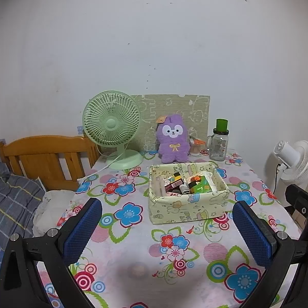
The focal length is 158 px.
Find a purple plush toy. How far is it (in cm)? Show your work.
Location: (172, 141)
Endpoints: (157, 141), (188, 137)
Size in the image = sqrt((188 - 157)^2 + (141 - 137)^2) = 31 px
Real size ≈ 13.8 cm
Distance from the camera = focal length * real size / size in the image = 158 * 13.8 / 31 = 70.3 cm
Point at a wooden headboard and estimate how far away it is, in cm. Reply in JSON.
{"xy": [46, 157], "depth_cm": 76.3}
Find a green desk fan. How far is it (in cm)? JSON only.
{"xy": [113, 126], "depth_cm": 52.4}
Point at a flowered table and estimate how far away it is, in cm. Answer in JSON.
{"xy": [138, 234], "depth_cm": 35.9}
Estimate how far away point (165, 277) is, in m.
0.251
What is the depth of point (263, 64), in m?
0.635
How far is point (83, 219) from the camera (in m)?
0.085
